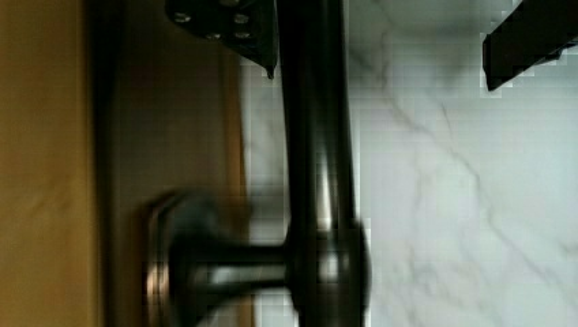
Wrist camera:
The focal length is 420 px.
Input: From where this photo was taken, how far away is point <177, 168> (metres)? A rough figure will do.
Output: 0.14 metres
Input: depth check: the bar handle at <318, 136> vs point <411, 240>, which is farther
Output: point <411, 240>
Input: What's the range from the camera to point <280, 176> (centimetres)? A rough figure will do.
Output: 21 centimetres
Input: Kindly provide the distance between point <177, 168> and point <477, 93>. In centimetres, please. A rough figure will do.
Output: 14 centimetres
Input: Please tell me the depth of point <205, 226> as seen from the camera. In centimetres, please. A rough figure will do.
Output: 15 centimetres
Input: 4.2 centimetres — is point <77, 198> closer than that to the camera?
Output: no
